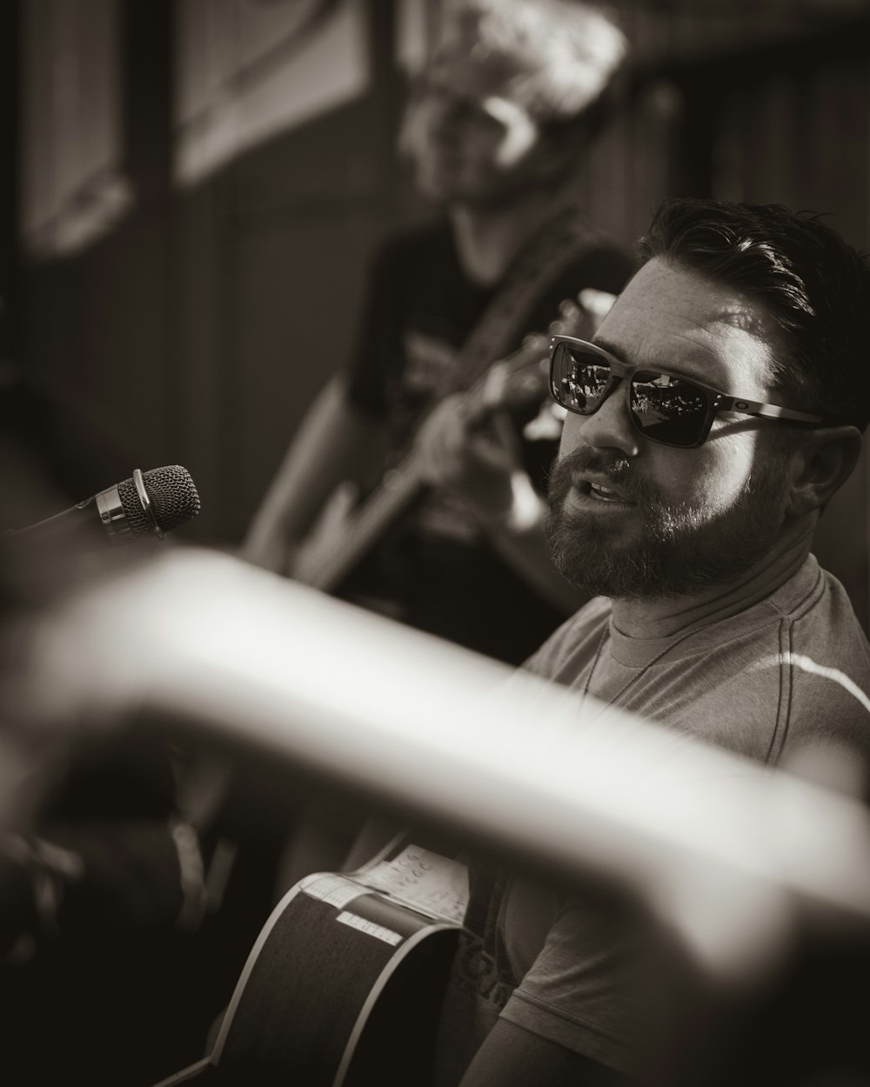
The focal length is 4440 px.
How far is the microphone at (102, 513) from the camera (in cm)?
248.8
